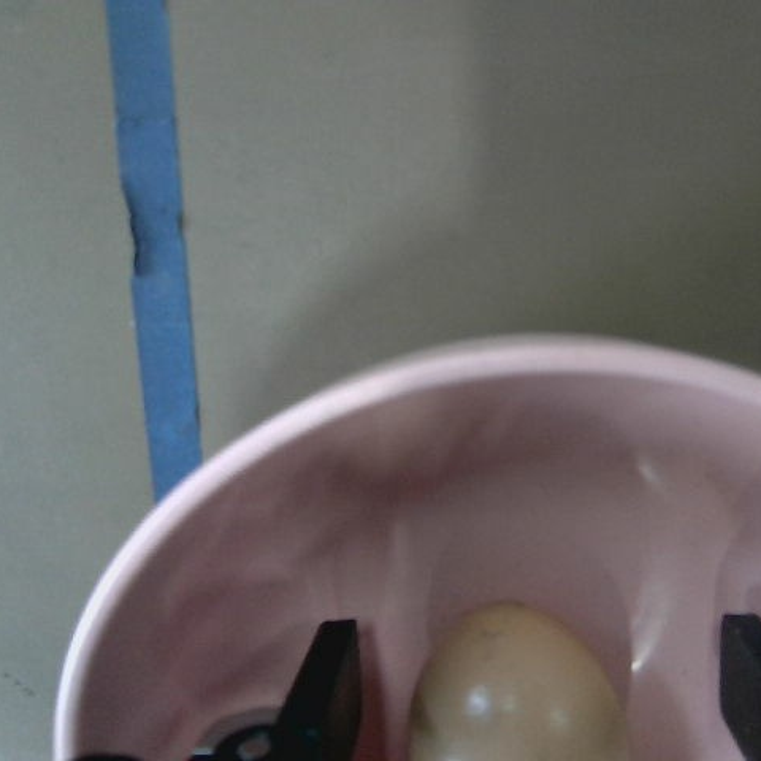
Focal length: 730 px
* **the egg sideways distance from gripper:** Left: 0.2 inches.
